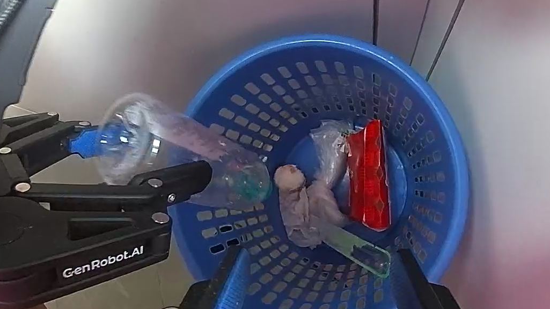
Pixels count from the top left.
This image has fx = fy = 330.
Input: Jaw opening for the red wrapper near [369, 178]?
Output: ~51 mm
Input: Please estimate how far the red wrapper near [369, 178] lies from the crumpled tissue near [300, 202].
Output: ~98 mm
Input: What's the range from the camera to the red wrapper near [369, 178]?
Output: ~419 mm
Input: Actual length of the red wrapper near [369, 178], please.
Output: ~129 mm
Input: Who's farther from the camera here, the blue slotted basket near [426, 94] or the crumpled tissue near [300, 202]?
Output: the crumpled tissue
